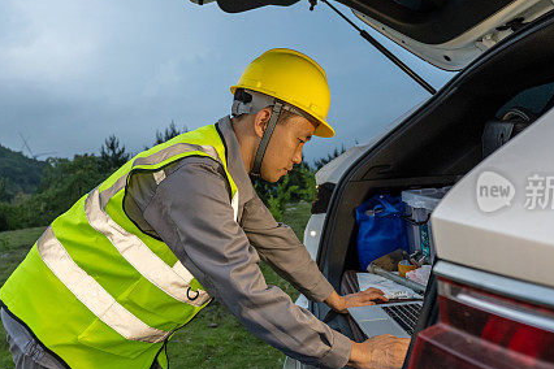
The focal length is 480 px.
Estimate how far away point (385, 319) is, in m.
1.751
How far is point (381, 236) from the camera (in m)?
2.500
